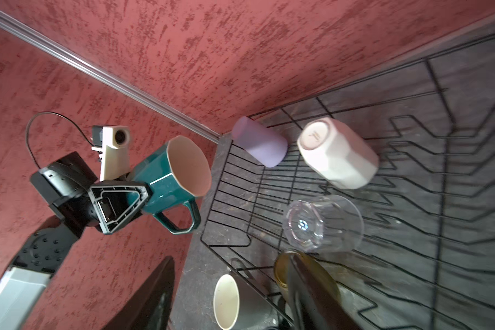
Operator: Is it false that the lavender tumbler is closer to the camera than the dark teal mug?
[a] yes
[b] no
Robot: a
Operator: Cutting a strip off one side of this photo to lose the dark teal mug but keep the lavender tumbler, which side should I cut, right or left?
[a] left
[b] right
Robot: a
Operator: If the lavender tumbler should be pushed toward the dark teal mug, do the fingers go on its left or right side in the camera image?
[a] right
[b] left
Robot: a
